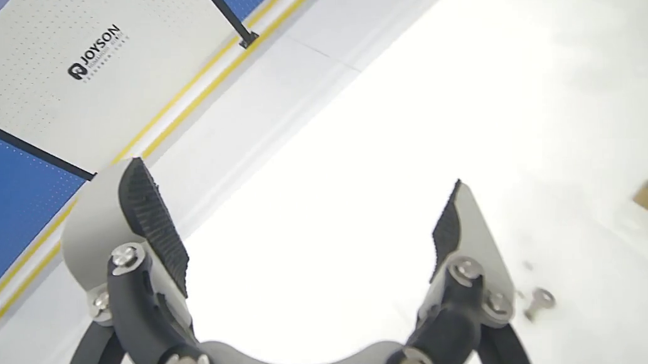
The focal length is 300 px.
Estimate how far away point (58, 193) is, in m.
2.10
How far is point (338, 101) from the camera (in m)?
0.52
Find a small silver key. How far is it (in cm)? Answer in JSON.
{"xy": [541, 298], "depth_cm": 26.6}
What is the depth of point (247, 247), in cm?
46.1
